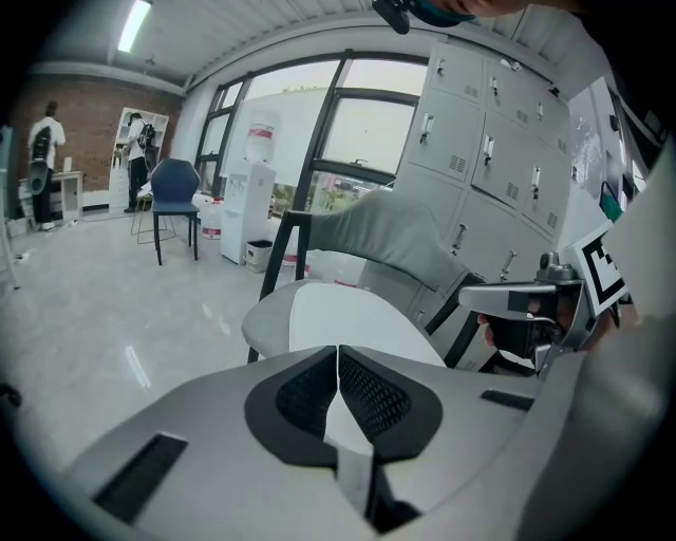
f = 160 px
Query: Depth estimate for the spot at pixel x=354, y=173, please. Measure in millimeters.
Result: 1438 mm
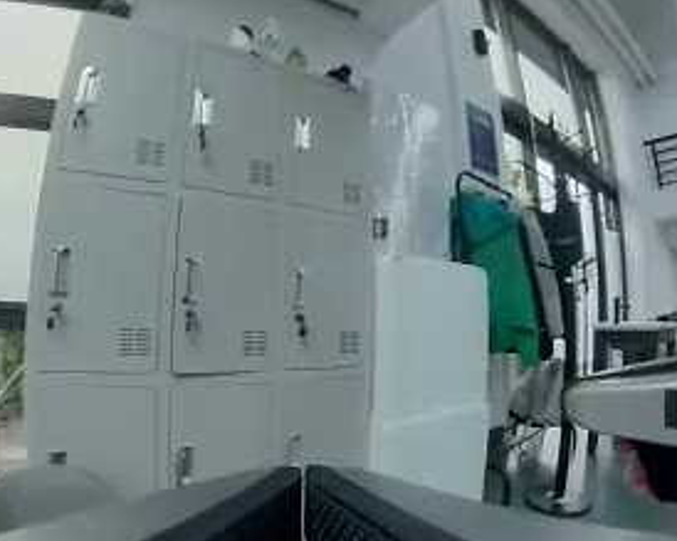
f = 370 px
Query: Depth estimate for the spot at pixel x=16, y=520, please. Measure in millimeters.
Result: 467 mm
